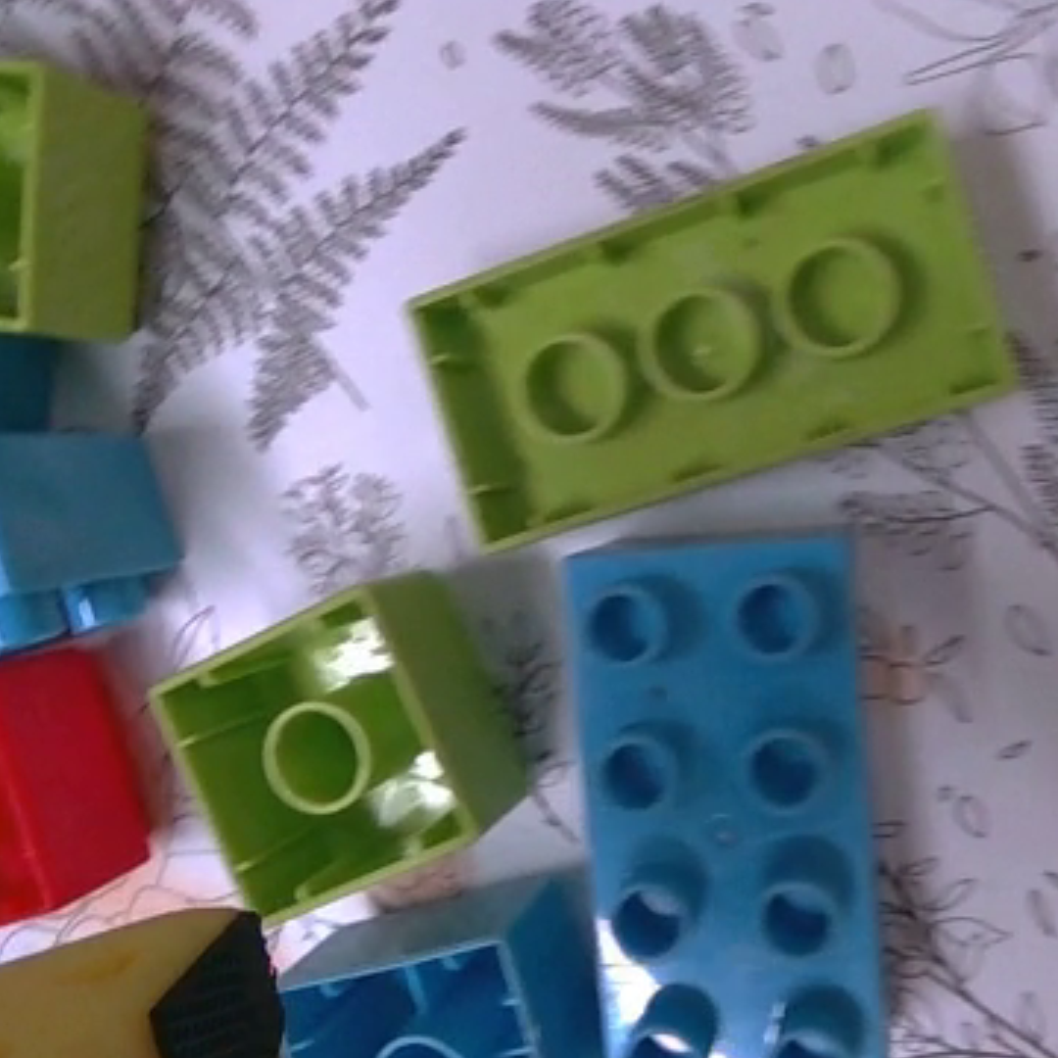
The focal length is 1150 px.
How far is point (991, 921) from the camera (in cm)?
13.9
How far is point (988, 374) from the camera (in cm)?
12.7
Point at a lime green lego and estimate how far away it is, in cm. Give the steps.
Position in the image: (800, 312)
Opposite edges: (444, 415), (977, 249)
Size in pixels = √((977 - 444)² + (415 - 249)²) = 558 px
Actual size ≈ 6.4 cm
Distance from the camera = focal length × actual size / size in pixels = 1150 × 6.4 / 558 = 13.2 cm
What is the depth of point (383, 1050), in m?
0.132
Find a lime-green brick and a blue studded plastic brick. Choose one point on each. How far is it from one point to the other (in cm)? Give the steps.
Lime-green brick: pixel (345, 742), depth ≈ 14.2 cm
Blue studded plastic brick: pixel (715, 650), depth ≈ 12.5 cm
Offset in the image plane ≈ 4.7 cm
Depth offset = 14.2 - 12.5 = 1.7 cm
Distance = √(offset in the image plane² + depth offset²) = √(4.7² + 1.7²) = 5.0 cm
